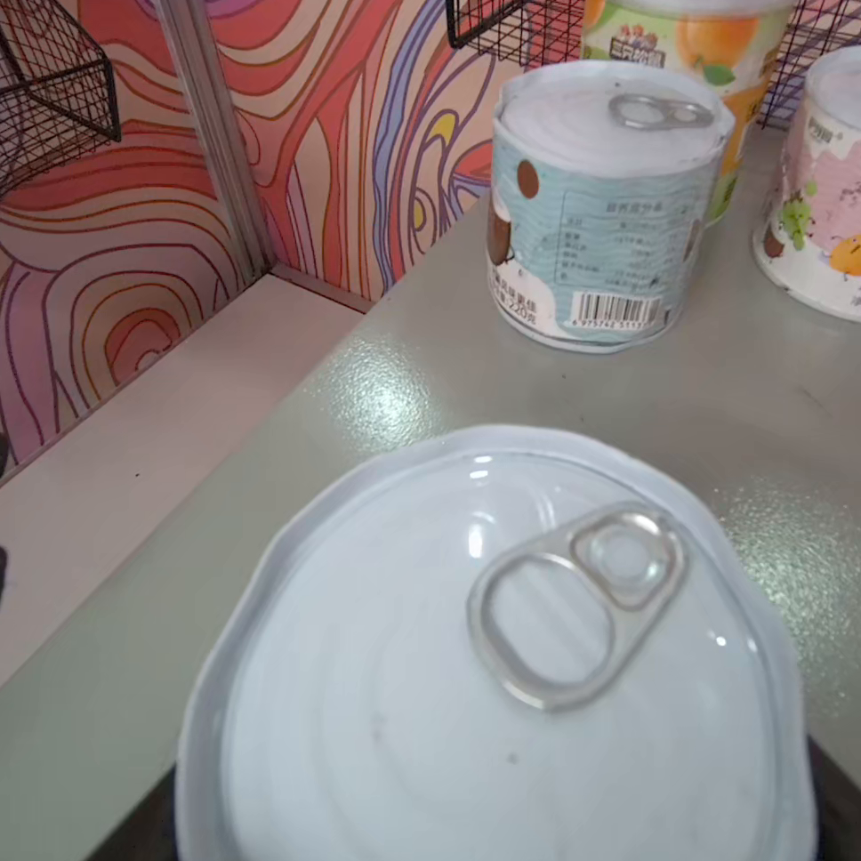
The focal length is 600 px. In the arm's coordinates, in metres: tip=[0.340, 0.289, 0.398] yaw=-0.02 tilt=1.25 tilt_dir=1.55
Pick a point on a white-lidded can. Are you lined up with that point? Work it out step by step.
White-lidded can: at (494, 725)
Spot straight below the gripper: (484, 729)
Error right in the image ≈ 0.001 m
Error up in the image ≈ -0.009 m
Image right, in the arm's axes = (cos(yaw), sin(yaw)) = (cos(-0.02), sin(-0.02)) = (1.000, -0.020)
Image up, in the arm's axes = (-sin(yaw), cos(yaw)) = (0.020, 1.000)
Move = error right × image right + error up × image up = 0.001 × (1.000, -0.020) + (-0.009) × (0.020, 1.000) = (0.001, -0.009) m
Goal = tip + move = (0.340, 0.289) + (0.001, -0.009) = (0.341, 0.280) m
Distance to move = √(0.001² + (-0.009)²) = 0.009 m
Lined up (within 0.02 m)? 0.009 < 0.02, so yes
